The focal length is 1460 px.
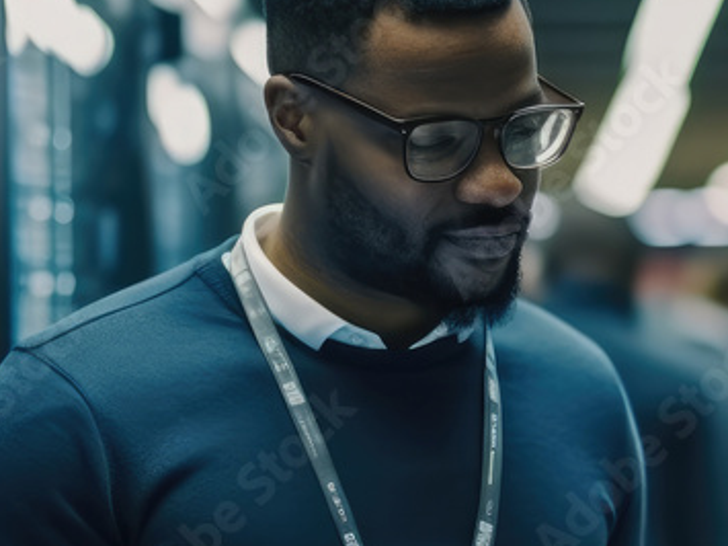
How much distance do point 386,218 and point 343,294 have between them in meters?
0.11

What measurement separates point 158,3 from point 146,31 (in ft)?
0.61

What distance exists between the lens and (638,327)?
406 centimetres

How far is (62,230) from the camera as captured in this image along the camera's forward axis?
3483 millimetres

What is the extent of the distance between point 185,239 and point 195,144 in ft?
1.27

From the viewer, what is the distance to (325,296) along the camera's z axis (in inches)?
64.7

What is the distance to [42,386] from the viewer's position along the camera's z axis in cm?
153

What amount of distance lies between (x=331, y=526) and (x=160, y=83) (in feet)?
11.0

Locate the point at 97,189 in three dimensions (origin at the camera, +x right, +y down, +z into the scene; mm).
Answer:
(-704, -218, 3928)

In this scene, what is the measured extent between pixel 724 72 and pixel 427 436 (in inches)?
356

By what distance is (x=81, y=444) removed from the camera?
4.91 ft

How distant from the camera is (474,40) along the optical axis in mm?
1565

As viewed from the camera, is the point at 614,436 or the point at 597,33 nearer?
the point at 614,436

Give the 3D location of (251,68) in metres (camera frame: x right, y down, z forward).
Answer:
(-0.52, -0.94, 6.83)

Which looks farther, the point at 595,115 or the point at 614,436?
the point at 595,115

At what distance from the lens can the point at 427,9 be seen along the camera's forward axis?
1.57 m

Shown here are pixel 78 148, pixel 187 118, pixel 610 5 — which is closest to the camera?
pixel 78 148

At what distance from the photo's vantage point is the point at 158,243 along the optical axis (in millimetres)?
4645

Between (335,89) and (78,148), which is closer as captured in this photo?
(335,89)

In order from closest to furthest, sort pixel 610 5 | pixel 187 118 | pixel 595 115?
1. pixel 187 118
2. pixel 610 5
3. pixel 595 115

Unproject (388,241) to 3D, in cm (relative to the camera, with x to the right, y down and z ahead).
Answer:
(3, -3, 158)

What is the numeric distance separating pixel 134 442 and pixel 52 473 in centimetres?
9

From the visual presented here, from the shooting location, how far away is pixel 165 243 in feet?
15.7
